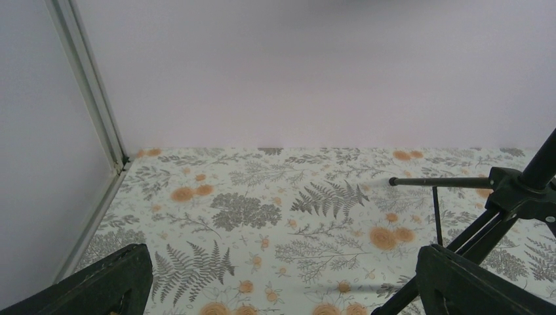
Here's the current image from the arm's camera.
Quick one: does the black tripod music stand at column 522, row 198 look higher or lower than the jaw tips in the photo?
higher

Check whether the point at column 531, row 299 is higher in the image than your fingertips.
no

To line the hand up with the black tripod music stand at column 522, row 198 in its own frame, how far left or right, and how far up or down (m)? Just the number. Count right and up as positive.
[0.203, -0.061]

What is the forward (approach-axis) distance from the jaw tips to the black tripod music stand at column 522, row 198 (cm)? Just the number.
13.2

